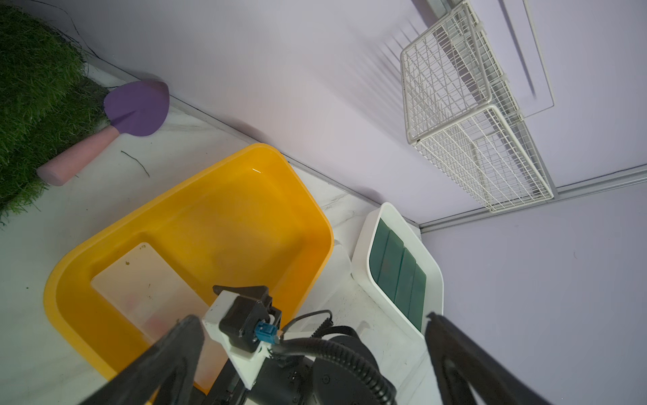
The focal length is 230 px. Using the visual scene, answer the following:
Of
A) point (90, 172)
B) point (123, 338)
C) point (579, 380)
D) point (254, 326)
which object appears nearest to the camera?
point (254, 326)

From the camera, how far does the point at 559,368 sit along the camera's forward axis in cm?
58.1

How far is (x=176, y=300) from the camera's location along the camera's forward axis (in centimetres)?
31.0

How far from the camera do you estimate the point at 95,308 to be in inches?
10.06

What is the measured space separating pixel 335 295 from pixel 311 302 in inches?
2.89

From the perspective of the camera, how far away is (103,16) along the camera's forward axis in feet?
1.04

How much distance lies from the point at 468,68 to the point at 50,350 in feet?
2.00

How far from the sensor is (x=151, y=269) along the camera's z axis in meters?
0.30

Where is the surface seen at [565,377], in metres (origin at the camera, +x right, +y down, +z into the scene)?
(0.623, 0.420, 0.570)

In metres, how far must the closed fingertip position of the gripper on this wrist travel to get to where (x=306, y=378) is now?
0.20

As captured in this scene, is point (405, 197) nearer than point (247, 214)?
No

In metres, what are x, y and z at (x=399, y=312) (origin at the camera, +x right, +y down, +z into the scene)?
(0.193, 0.251, 0.541)

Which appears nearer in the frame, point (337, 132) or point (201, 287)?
point (201, 287)

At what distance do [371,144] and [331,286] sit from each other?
1.052 ft

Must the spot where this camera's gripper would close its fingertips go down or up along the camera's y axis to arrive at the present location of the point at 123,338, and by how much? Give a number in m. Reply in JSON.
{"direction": "down", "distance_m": 0.102}

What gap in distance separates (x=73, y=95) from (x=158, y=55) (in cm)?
12.7

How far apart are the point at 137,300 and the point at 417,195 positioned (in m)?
0.72

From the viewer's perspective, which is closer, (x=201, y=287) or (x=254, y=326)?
(x=254, y=326)

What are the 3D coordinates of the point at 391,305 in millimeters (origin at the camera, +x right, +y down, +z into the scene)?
(171, 232, 533)

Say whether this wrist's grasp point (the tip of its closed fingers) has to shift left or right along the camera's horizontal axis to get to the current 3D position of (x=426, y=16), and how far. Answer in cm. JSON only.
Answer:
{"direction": "right", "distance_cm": 14.5}

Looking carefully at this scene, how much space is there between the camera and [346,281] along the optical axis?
0.56m

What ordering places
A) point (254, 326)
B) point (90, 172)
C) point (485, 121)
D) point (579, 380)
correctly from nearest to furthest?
point (254, 326) < point (90, 172) < point (485, 121) < point (579, 380)

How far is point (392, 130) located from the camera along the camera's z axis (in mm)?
489

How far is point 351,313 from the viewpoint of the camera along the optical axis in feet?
1.77

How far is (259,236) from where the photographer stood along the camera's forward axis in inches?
17.40

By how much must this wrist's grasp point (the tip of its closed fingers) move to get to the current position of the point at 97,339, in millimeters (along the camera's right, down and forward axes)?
(-227, 84, 137)

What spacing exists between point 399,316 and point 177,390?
568 mm
